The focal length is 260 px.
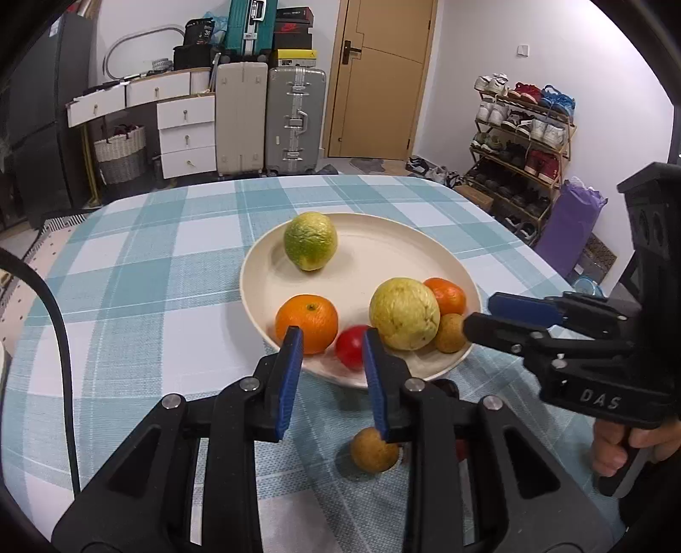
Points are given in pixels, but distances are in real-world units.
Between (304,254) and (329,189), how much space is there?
234 millimetres

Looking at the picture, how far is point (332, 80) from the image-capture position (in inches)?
67.54

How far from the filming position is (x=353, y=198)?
40.4 centimetres

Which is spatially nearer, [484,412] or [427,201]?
[484,412]

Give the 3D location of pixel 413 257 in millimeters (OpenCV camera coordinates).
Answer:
(84, -10, 266)

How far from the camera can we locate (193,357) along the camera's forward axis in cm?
16.1

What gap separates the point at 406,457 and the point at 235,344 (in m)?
0.14

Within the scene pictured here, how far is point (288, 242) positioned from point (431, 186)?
0.41 meters

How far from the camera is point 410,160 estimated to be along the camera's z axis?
2242 millimetres

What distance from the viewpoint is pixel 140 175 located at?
124.5 cm

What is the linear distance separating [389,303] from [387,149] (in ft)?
8.01

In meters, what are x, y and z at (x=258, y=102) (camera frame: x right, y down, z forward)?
(-0.433, -0.951, 1.258)

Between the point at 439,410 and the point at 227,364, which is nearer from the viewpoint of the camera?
the point at 439,410

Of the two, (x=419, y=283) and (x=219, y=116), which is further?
(x=219, y=116)

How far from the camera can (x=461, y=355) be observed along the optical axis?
0.16 metres

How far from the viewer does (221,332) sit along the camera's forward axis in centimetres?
18.3

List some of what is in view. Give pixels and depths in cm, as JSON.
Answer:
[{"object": "plate", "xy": [256, 289], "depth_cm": 20.2}]

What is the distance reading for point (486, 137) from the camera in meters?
1.41
